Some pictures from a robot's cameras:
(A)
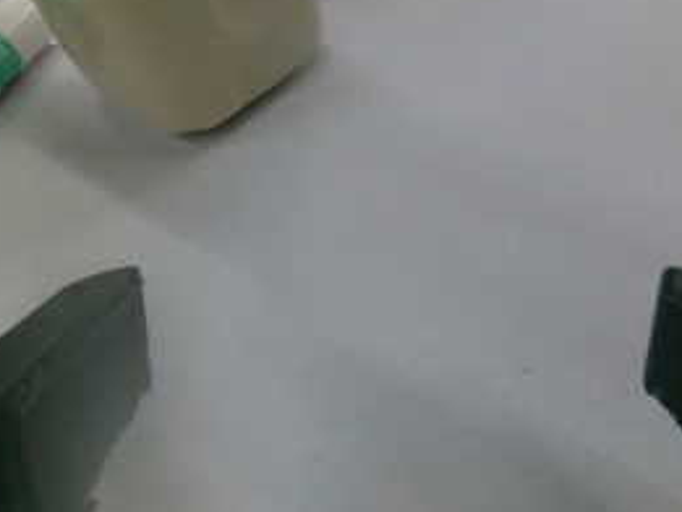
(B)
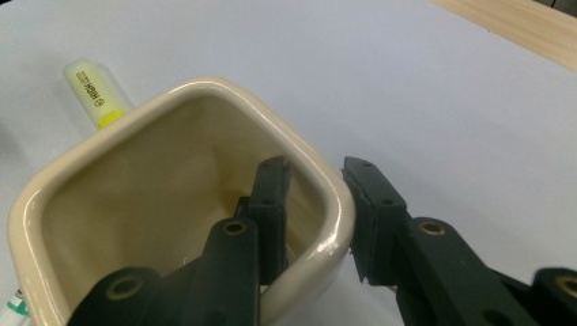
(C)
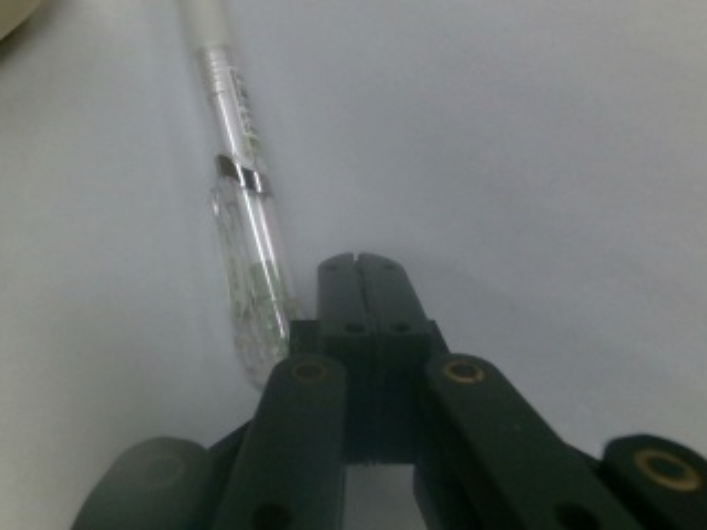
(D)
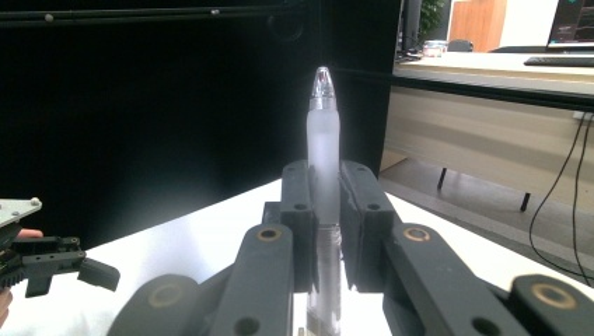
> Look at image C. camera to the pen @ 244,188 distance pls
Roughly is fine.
The camera's distance to the pen @ 244,188 comes out to 117 millimetres.
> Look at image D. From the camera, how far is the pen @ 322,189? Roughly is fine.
In camera coordinates, the pen @ 322,189 has a depth of 92 millimetres.
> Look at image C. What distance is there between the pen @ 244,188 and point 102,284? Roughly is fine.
The pen @ 244,188 and point 102,284 are 40 millimetres apart.
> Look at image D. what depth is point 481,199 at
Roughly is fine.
From where the picture was taken, point 481,199 is about 1661 millimetres away.
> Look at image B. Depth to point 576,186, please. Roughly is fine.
The z-distance from the camera to point 576,186 is 187 millimetres.
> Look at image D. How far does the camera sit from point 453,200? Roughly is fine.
The estimated depth of point 453,200 from the camera is 1679 millimetres.
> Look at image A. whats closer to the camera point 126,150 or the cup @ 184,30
Between point 126,150 and the cup @ 184,30, the one closer to the camera is the cup @ 184,30.
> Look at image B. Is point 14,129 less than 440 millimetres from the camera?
yes
